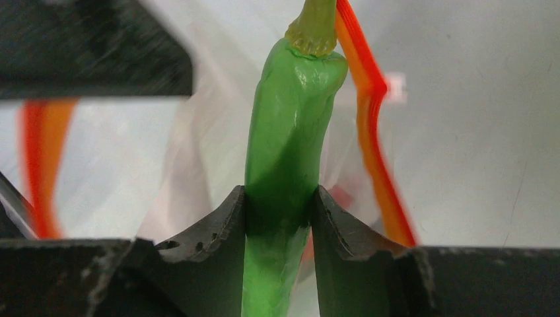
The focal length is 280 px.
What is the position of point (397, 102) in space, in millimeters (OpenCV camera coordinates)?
(126, -63, 310)

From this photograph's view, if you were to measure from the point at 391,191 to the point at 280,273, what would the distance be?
0.583 ft

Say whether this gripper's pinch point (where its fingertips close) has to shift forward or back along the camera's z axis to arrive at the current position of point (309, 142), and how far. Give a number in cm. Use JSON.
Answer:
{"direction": "back", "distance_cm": 3.1}

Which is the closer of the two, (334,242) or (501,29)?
(334,242)

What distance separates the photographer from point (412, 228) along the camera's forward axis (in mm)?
267

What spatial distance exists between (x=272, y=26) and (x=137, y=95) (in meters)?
0.343

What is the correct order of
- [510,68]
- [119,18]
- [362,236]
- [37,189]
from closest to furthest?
[119,18], [362,236], [510,68], [37,189]

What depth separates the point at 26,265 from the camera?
0.033 metres

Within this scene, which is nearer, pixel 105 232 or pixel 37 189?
pixel 105 232

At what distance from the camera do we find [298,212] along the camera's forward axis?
129 mm

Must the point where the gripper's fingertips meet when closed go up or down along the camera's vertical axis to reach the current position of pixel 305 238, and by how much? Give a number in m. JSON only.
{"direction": "down", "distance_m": 0.022}

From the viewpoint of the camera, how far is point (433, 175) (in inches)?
10.98

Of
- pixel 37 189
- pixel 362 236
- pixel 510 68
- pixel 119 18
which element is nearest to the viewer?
pixel 119 18

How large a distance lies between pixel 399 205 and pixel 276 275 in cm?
17.7

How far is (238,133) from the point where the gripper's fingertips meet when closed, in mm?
192

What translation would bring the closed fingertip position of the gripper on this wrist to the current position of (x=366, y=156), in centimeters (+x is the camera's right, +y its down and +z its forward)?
(8.8, -2.1, 14.7)

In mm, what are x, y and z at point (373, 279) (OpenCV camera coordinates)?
(16, 21, 51)

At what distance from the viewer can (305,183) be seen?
0.125 metres

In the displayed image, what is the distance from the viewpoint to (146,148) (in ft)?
1.124

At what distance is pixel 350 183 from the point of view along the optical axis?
11.41 inches

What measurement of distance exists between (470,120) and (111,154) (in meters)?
0.411

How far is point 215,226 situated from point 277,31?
0.335 metres

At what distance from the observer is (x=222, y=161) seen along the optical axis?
1.053 feet

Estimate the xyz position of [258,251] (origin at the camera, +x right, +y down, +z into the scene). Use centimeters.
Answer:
(-1.1, 4.4, 13.7)

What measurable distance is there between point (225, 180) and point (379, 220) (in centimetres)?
16.5

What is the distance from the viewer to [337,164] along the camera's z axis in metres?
0.298
